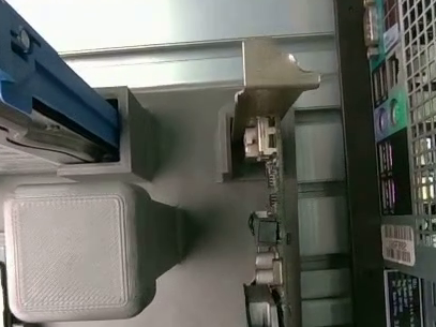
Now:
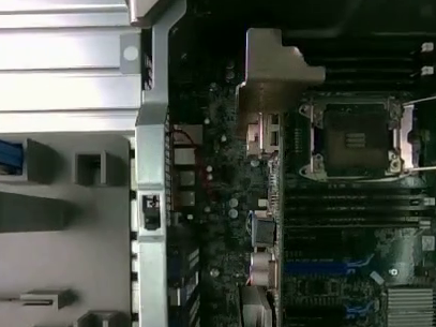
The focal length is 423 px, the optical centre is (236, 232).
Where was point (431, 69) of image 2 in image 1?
out of view
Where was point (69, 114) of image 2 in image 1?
[178, 54]
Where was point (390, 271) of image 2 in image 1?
out of view
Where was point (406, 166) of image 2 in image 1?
out of view
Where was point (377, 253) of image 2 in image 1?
out of view
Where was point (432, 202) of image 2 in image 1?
out of view
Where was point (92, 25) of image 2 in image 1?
out of view
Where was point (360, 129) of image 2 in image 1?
out of view
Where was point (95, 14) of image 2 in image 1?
out of view
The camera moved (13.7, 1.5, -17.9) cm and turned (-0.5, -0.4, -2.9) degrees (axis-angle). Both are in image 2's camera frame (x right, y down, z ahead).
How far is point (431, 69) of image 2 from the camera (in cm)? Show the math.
Match in image 1: out of view, so can't triangulate
Depth by eye ≈ 36.9 cm
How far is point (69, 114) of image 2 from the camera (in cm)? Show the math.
Match in image 1: (178, 54)
Lens distortion: small
With the camera's turn undone = (178, 54) rotated by (0.5, 0.4, 2.9) degrees = (190, 47)
Parallax in x = 190 - 69 = 121 px
Pixels from centre = 190 - 236 = -46 px
Depth = (focal length · move right - pixels from centre · move ahead) / parallax = (423 · 13.7 - (-46) · (-17.9)) / 121 = (5795.1 - 823.4) / 121 = 4971.7 / 121 = 41.1 cm
